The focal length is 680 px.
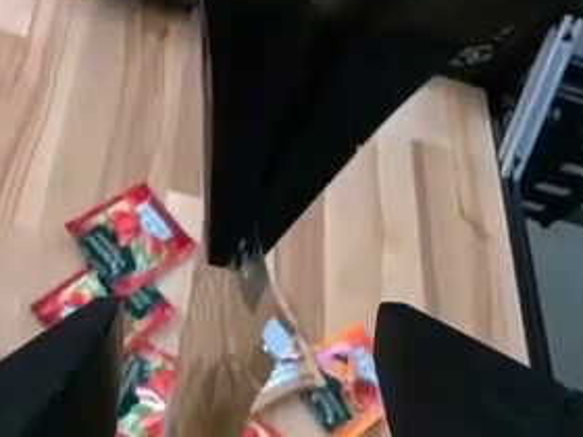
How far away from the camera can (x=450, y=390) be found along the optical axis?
0.086 metres

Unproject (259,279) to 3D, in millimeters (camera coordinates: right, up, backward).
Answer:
(-6, -11, -123)

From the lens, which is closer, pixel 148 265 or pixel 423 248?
pixel 148 265

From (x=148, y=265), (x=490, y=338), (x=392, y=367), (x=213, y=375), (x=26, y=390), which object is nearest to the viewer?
(x=26, y=390)

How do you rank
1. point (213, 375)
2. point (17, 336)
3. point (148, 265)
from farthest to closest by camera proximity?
point (148, 265)
point (17, 336)
point (213, 375)

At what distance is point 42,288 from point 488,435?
0.404 meters

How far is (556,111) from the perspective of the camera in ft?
2.440

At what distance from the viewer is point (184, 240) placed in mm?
494

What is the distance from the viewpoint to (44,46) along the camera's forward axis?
1.721 ft

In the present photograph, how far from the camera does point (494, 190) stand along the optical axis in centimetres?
65.8

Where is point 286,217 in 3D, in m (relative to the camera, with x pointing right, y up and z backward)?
(-0.001, 0.000, -0.128)

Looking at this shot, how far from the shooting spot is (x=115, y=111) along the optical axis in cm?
52.4

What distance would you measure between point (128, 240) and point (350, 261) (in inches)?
7.15

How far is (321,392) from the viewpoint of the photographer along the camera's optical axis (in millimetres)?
483

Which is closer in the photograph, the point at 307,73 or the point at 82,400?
the point at 82,400

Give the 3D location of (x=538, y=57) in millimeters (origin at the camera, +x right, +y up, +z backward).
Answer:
(225, 149, -658)

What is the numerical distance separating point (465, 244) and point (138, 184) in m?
0.290

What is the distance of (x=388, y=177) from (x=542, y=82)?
176 mm

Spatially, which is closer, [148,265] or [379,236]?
[148,265]

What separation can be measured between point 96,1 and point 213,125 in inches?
20.12

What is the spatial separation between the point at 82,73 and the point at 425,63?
1.528 feet

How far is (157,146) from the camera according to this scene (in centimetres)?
52.5

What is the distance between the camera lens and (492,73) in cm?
70.0
